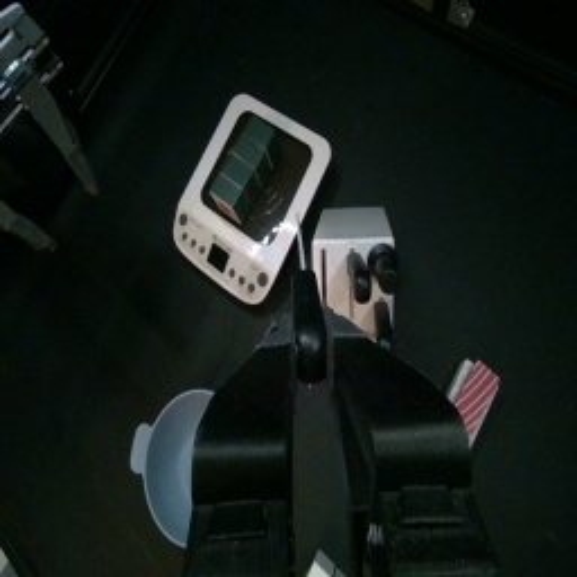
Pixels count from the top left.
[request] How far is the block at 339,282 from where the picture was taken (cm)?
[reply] roughly 26.6 centimeters
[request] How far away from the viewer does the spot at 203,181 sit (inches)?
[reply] roughly 15.5 inches
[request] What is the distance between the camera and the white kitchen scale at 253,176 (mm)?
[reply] roughly 351 millimeters
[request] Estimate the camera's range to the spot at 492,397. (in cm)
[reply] roughly 31.7 centimeters
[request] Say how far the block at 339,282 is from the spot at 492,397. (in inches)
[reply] roughly 6.8 inches
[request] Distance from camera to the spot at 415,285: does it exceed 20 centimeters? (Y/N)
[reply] Y
